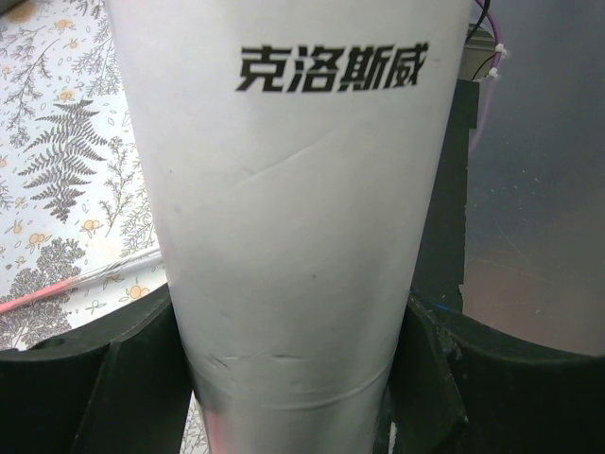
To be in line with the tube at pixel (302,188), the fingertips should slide 0.1 inches to the right.
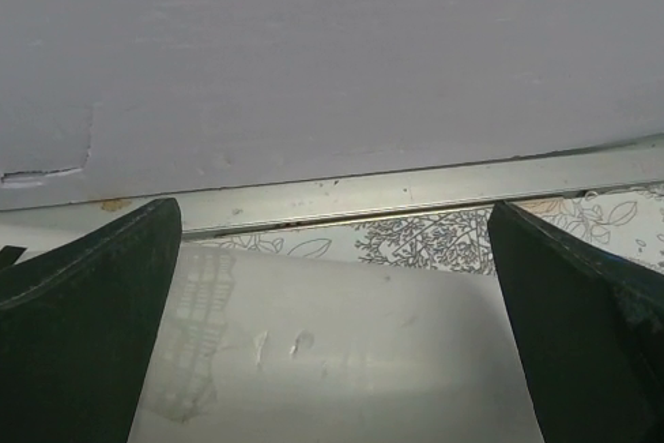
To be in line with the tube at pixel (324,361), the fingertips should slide 0.1 inches to the left.
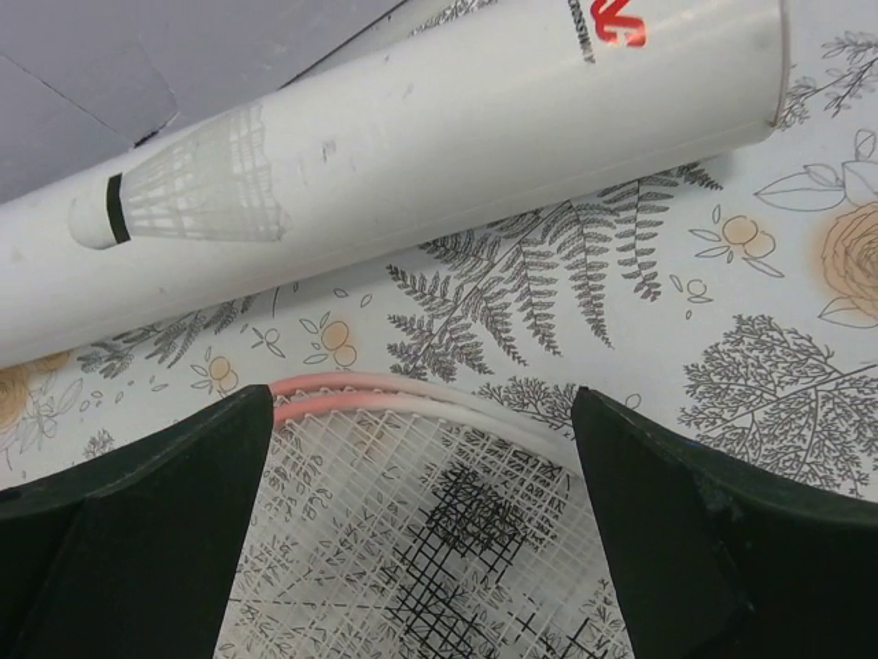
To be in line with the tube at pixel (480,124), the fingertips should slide 0.6 inches to the right.
